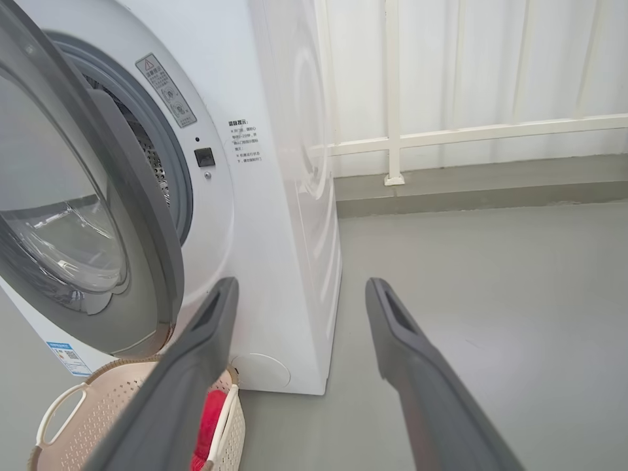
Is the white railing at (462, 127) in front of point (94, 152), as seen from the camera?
no

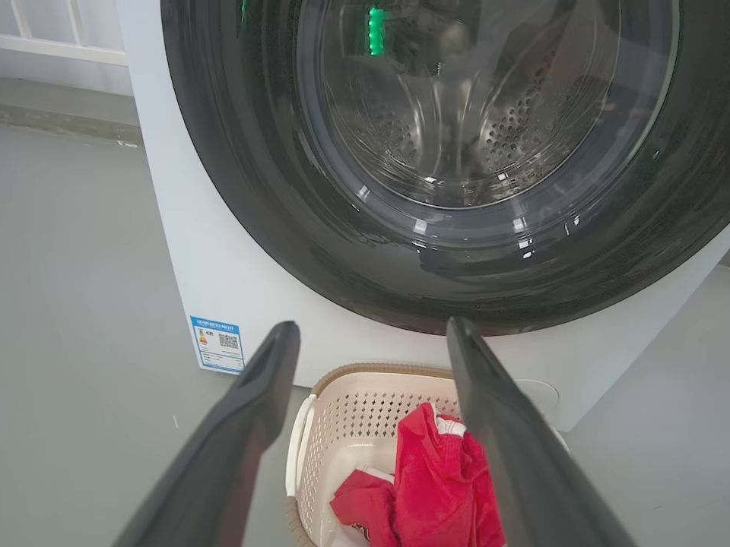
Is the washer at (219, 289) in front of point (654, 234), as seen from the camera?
no

